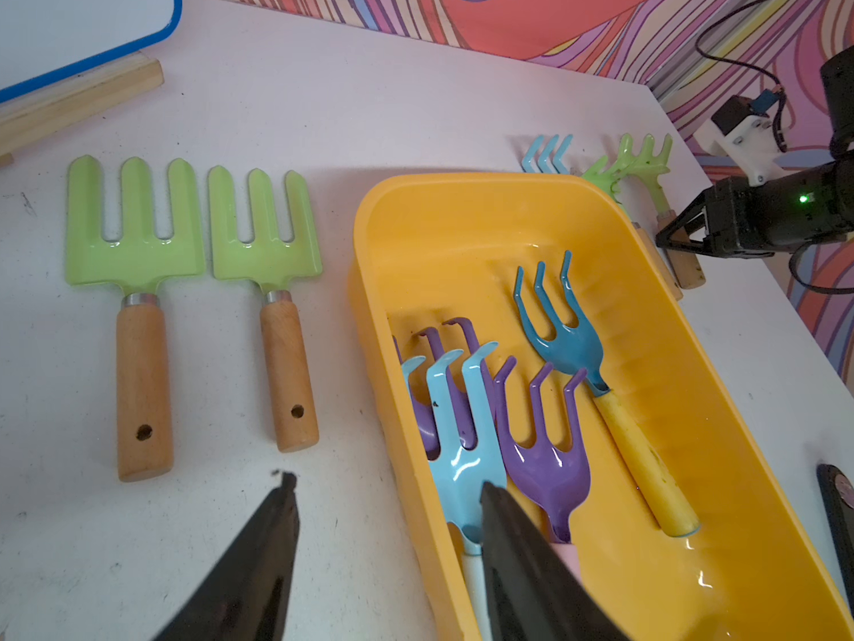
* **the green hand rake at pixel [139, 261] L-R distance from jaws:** left: 14 cm
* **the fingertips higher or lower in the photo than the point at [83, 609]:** higher
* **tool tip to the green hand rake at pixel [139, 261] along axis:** 15 cm
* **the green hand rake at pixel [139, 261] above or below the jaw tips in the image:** above
